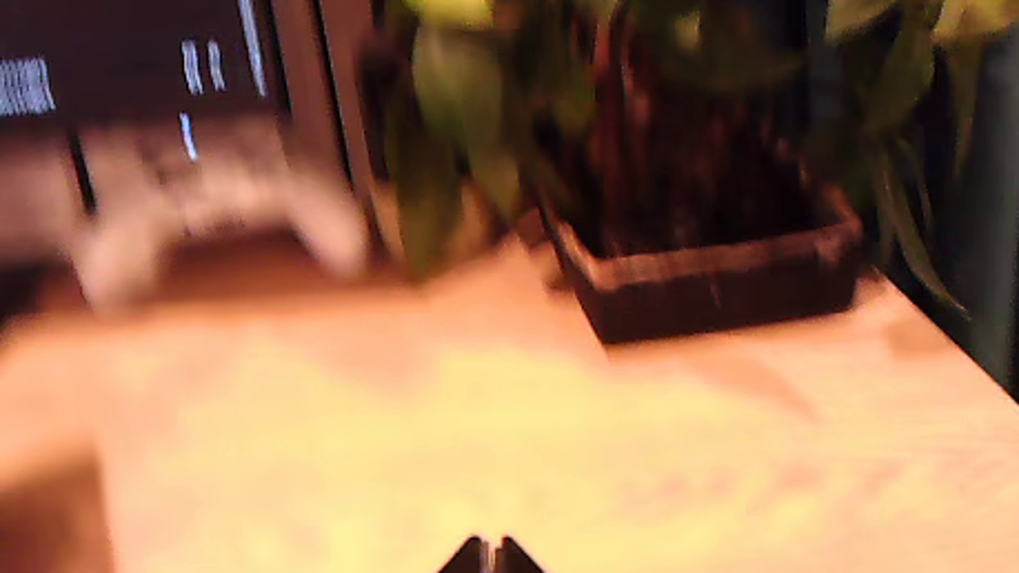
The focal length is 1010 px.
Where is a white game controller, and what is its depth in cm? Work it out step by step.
Location: (263, 192)
Edge pixels: (75, 242), (359, 204)
Size in the image = √((359 − 75)² + (242 − 204)²) = 287 px
True size ≈ 15.5 cm
Distance from the camera = focal length × true size / size in the image = 1010 × 15.5 / 287 = 54.5 cm
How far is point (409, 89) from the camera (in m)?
0.478
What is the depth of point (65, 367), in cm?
49.8
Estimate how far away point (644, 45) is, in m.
0.415
